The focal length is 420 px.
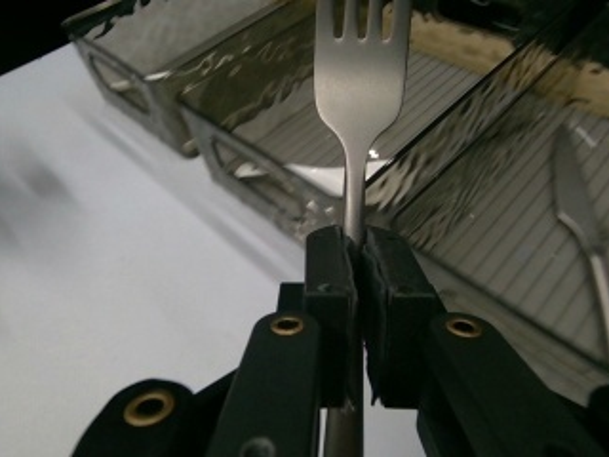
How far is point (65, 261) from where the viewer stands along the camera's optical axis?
0.985ft

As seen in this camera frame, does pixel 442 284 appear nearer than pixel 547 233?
Yes

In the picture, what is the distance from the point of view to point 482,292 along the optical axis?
6.49 inches

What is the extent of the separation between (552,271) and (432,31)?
0.260 m

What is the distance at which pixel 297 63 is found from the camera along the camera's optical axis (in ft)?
1.220

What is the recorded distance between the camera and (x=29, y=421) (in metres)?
0.232

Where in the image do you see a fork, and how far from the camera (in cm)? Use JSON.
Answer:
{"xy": [358, 86], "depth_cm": 8.9}

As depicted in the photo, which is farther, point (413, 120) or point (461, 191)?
point (413, 120)

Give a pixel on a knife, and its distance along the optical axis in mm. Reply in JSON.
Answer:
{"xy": [594, 250], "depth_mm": 247}

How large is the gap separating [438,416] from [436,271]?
119 millimetres

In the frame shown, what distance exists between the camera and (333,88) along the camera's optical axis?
0.090 meters

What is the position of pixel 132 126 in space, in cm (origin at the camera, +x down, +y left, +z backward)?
(-9.6, 16.2, -39.0)

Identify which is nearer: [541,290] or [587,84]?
[541,290]

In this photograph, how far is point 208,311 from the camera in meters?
0.259

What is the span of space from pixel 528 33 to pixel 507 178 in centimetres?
13.5

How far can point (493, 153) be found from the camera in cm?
25.4

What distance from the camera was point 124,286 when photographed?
280 mm

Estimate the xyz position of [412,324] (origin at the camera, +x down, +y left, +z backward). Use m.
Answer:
(0.017, -0.019, -0.072)

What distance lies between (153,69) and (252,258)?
276 millimetres
